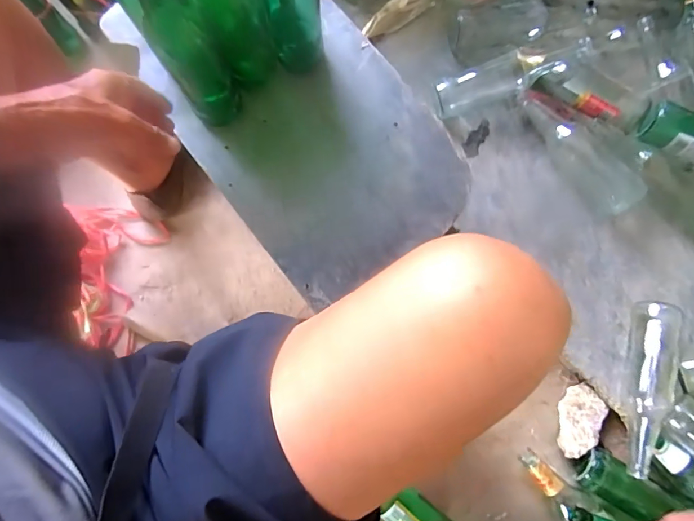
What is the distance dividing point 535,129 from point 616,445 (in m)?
0.565

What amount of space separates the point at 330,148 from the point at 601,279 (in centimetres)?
52.2

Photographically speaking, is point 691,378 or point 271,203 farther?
point 691,378

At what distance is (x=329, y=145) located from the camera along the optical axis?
58.1cm

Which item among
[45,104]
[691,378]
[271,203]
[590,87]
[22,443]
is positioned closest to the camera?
[22,443]

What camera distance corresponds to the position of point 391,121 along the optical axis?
0.579 meters

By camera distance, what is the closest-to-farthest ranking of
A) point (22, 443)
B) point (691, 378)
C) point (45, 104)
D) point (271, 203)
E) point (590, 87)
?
point (22, 443) < point (45, 104) < point (271, 203) < point (691, 378) < point (590, 87)

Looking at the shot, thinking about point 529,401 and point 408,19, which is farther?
point 408,19

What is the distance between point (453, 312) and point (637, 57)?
0.850m

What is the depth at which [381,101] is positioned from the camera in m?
0.581

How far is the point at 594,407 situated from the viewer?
27.10 inches

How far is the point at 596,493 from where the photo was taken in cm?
65.2

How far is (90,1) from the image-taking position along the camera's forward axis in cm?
74.2

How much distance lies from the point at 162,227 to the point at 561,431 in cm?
76.9

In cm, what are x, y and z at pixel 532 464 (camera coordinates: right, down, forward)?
(29.4, 32.4, 66.6)

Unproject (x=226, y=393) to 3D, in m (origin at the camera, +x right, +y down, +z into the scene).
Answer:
(-0.083, 0.092, 0.289)

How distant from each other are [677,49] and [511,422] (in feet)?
2.391

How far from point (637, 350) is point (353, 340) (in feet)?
2.138

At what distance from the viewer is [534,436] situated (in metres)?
0.717

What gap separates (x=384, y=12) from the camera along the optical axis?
2.664 feet

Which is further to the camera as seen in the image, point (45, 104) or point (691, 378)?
point (691, 378)

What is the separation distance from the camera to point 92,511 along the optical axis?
0.859ft

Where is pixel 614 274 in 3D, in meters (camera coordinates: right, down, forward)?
(0.466, 0.025, 0.731)
